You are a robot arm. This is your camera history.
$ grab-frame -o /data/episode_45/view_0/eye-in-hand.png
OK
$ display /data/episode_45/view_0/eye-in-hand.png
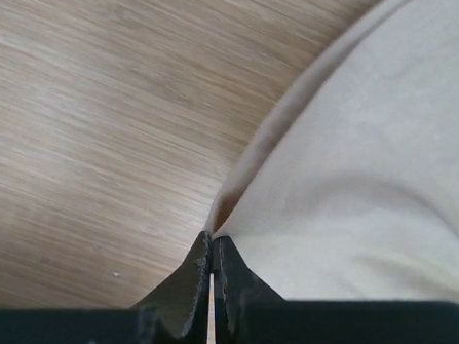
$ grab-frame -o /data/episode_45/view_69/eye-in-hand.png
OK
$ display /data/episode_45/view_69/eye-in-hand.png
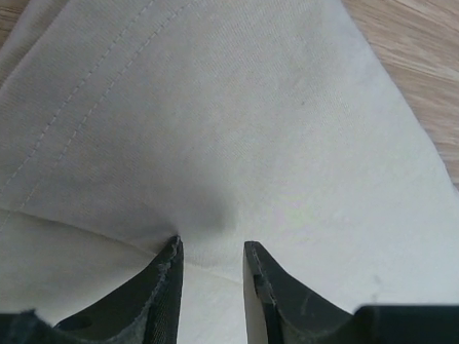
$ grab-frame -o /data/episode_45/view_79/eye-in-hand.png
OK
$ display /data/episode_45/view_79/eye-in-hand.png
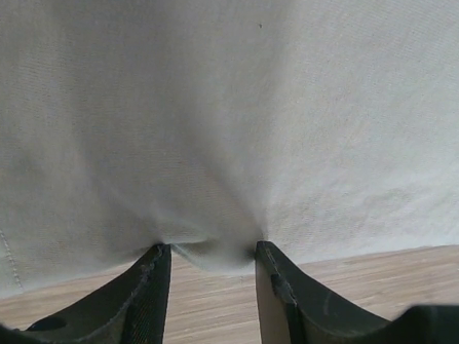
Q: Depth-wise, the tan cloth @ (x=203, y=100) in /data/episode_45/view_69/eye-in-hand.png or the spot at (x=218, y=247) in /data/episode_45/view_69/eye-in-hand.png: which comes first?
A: The tan cloth @ (x=203, y=100) in /data/episode_45/view_69/eye-in-hand.png
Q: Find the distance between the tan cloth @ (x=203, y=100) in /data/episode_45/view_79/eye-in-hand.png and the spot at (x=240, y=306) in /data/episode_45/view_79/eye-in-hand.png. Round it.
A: About 12 cm
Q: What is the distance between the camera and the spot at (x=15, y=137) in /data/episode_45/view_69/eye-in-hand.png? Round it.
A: About 10 cm
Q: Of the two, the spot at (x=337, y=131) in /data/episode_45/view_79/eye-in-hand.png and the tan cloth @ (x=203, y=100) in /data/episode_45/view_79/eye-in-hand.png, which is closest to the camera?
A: The tan cloth @ (x=203, y=100) in /data/episode_45/view_79/eye-in-hand.png
